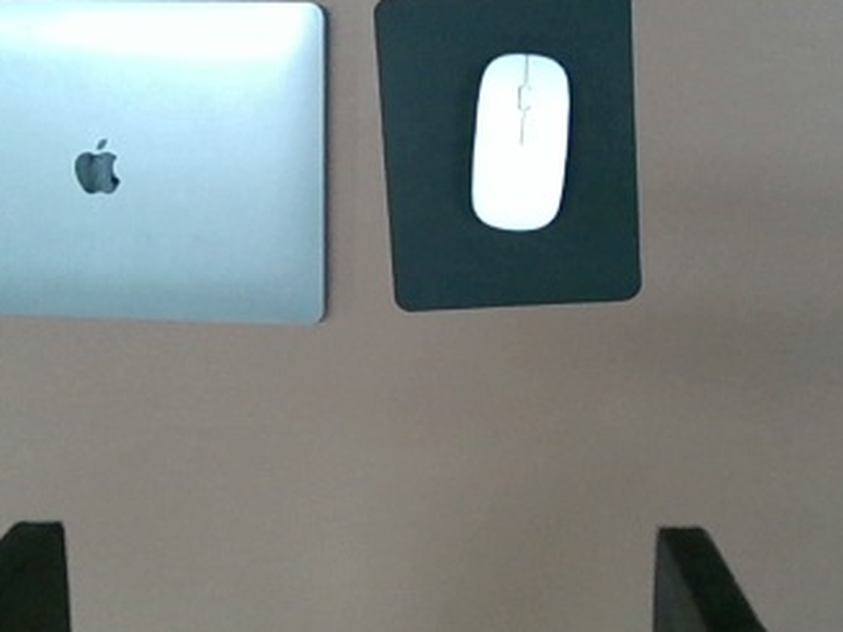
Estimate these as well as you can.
What's the physical length of the white mouse at pixel (522, 140)? Measure in centimetres. 11.2
What distance separates the white mouse at pixel (522, 140) from the camera? Measure in centimetres. 63.1
Teleop here, how wide is the white mouse at pixel (522, 140) so I can set the jaws? Measure in centimetres. 5.7
How far from the camera would you say the laptop at pixel (91, 158) is? Measure in centimetres. 65.8
